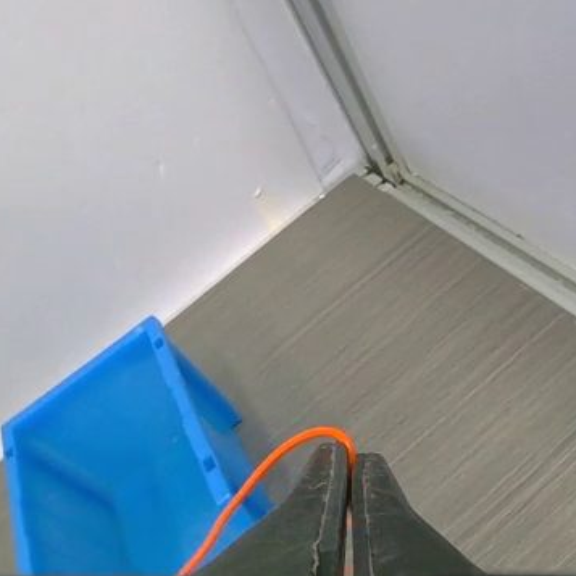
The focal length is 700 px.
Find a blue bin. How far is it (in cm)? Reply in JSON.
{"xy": [128, 462], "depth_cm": 60.6}
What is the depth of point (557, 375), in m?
0.498
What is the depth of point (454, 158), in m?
0.625
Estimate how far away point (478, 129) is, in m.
0.552
